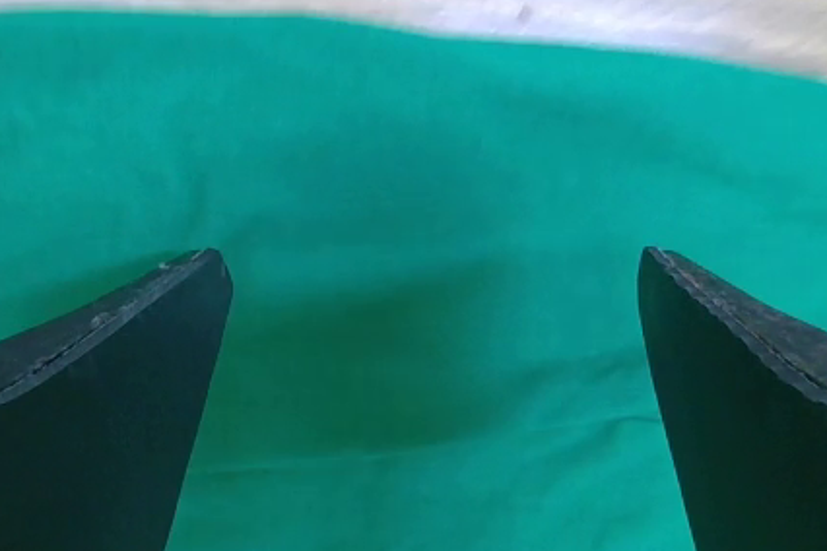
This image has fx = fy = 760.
- How far the fingers are from the green cloth at (x=431, y=454)? No need to be exact.
- I estimate 5 cm.
